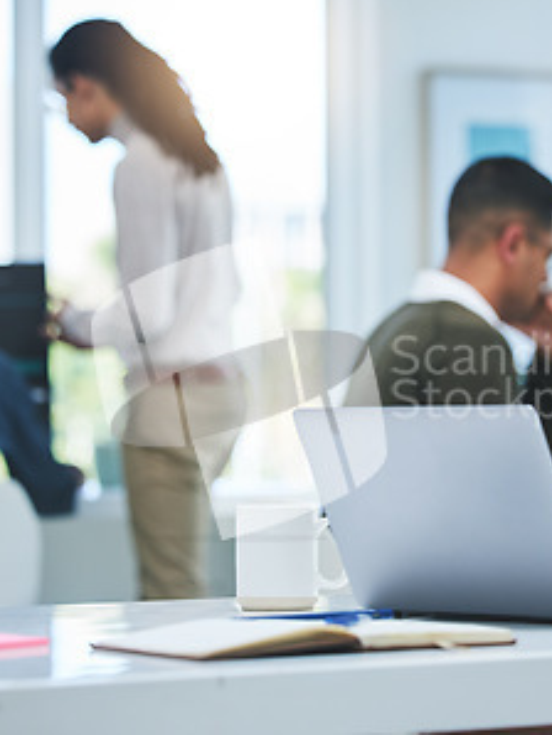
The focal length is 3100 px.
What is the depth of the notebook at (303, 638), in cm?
229.3
